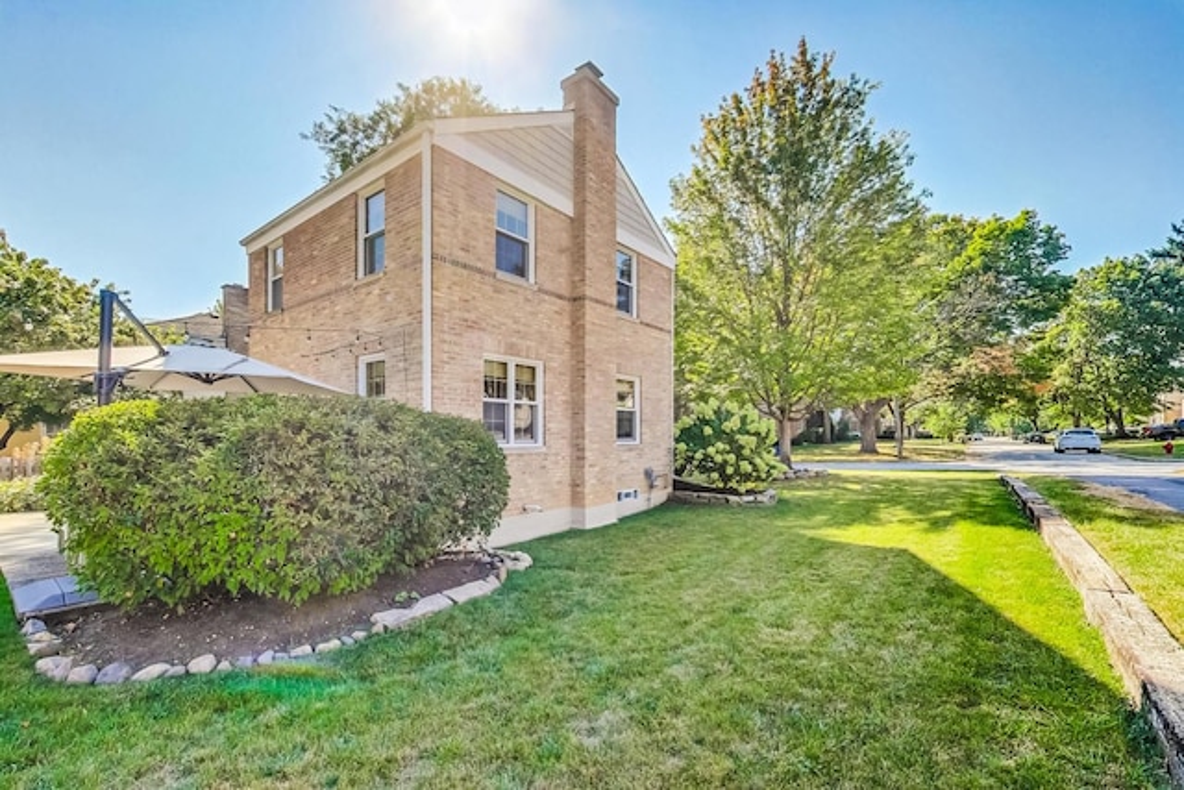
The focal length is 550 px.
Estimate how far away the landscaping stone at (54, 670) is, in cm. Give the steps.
Endpoints: (34, 666), (72, 666)
Physical size ≈ 26.7 cm
Apparent size = 72 - 34 = 38 px
Depth = focal length * physical size / apparent size = 550 * 26.7 / 38 = 386.4 cm
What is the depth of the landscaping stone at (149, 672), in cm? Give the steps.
Endpoints: (131, 680), (170, 665)
Physical size ≈ 29.3 cm
Apparent size = sqrt((170 - 131)^2 + (680 - 665)^2) = 42 px
Depth = focal length * physical size / apparent size = 550 * 29.3 / 42 = 383.7 cm
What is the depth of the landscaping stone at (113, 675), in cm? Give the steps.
Endpoints: (97, 675), (132, 673)
Physical size ≈ 24.3 cm
Apparent size = sqrt((132 - 97)^2 + (675 - 673)^2) = 35 px
Depth = focal length * physical size / apparent size = 550 * 24.3 / 35 = 381.9 cm
